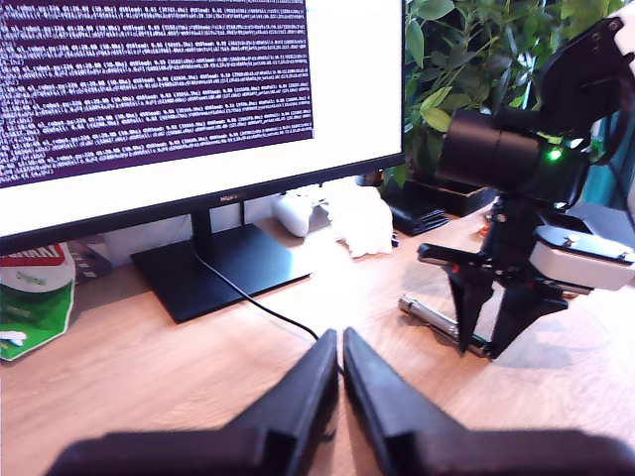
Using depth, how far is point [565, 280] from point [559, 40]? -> 55.2cm
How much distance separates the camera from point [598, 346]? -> 46.8cm
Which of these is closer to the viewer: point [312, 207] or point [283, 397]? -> point [283, 397]
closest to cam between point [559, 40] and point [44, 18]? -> point [44, 18]
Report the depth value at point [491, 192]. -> 80.6cm
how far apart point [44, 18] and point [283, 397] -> 41.5cm
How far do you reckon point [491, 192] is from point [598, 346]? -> 39.4cm
